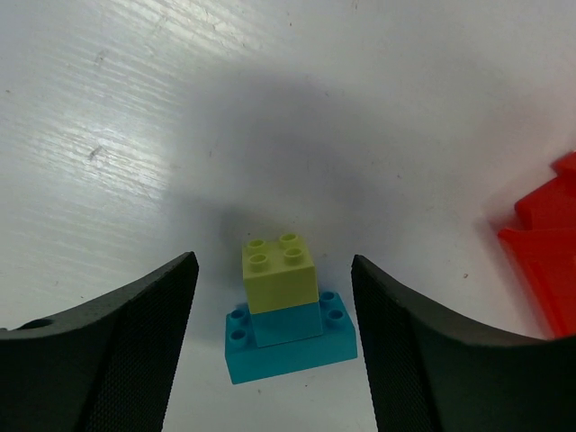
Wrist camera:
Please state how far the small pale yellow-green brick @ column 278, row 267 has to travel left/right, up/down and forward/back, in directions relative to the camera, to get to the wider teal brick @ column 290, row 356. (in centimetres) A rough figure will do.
1 to the right, 4 down and 1 forward
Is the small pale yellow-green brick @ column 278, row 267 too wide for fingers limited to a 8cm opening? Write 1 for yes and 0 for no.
0
